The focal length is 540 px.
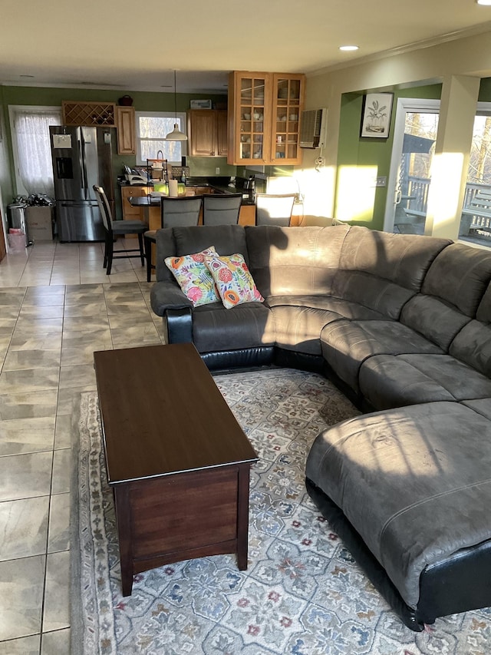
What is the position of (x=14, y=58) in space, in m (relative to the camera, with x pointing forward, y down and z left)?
(6.04, -3.00, 2.59)

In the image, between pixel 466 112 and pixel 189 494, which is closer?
pixel 189 494

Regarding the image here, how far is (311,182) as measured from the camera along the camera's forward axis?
6.70 m

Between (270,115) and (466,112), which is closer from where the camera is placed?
(466,112)

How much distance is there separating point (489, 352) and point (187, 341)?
190 centimetres

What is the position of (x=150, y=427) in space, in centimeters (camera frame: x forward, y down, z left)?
(225, 41, 39)

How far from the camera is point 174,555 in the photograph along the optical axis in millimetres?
2088

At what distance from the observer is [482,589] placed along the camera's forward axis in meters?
1.86

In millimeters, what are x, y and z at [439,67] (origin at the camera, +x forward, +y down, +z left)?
(4258, -2045, -1534)

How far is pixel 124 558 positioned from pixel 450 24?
3.91 meters

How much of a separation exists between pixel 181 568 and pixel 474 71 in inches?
151

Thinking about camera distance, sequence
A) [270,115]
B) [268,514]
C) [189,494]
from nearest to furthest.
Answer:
[189,494]
[268,514]
[270,115]

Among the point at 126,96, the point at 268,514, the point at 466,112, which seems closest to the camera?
the point at 268,514

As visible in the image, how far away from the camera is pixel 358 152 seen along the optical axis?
6148 millimetres

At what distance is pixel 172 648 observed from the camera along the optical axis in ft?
6.06

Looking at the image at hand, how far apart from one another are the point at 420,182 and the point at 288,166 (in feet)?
5.64

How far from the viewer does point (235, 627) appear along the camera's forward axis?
1930 millimetres

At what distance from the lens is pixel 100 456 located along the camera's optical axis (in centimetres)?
290

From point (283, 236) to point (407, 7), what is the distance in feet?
5.87

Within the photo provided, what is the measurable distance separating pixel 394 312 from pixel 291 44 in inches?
100

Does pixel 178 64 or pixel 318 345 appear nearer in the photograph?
pixel 318 345

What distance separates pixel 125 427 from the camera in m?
2.25

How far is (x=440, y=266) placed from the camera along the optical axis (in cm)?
356
